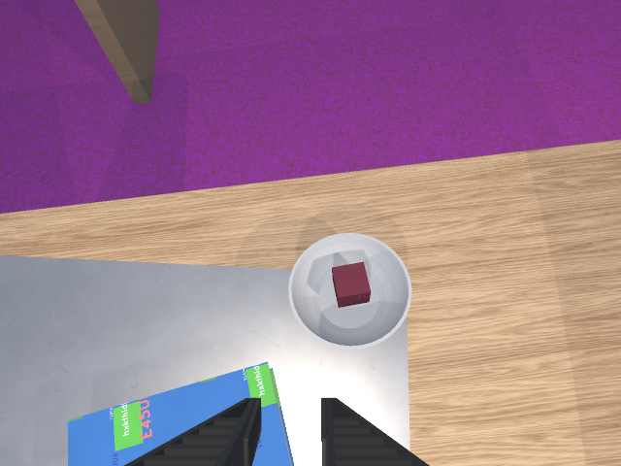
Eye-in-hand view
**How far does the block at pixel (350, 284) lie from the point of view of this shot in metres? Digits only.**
0.40

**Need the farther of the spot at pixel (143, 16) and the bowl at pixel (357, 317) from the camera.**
spot at pixel (143, 16)

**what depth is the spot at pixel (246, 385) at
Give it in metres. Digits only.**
0.36

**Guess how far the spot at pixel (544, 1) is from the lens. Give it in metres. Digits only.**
1.83

